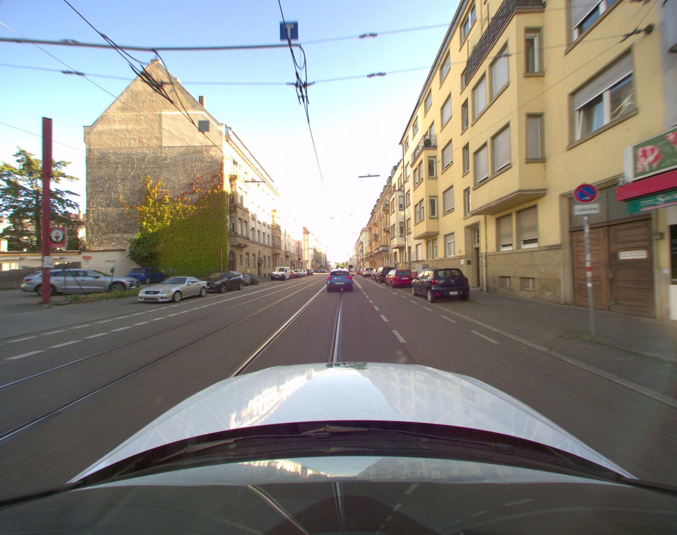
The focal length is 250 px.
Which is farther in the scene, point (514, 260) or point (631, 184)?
point (514, 260)

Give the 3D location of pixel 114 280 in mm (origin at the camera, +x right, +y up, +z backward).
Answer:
(-13753, -886, -15190)

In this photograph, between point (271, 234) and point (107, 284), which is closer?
point (107, 284)

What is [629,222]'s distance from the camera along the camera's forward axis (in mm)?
6793

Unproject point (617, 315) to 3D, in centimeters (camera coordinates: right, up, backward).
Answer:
(720, -129, -666)

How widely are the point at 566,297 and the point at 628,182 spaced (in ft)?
13.7

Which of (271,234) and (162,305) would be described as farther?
(271,234)

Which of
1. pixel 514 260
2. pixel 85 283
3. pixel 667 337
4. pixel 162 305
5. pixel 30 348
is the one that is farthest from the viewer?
pixel 85 283

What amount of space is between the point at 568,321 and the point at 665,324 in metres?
1.65

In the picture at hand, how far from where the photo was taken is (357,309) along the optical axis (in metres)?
9.37

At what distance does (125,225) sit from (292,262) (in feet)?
95.6

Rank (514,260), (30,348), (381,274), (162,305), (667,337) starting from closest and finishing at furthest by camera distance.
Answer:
(667,337) → (30,348) → (514,260) → (162,305) → (381,274)

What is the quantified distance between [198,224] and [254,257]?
10.1 metres

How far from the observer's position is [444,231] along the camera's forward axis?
62.1 ft

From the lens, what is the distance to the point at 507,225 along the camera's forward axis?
467 inches

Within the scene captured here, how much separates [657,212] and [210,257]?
29.5 m

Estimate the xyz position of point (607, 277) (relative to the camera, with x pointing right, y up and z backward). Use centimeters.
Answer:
(767, -34, -735)

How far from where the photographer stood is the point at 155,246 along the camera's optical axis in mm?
26605

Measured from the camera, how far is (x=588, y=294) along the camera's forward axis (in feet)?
26.3

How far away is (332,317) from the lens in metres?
7.99

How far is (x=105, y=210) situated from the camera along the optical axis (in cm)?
2683

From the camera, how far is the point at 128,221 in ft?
87.6

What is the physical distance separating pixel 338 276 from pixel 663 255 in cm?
1259
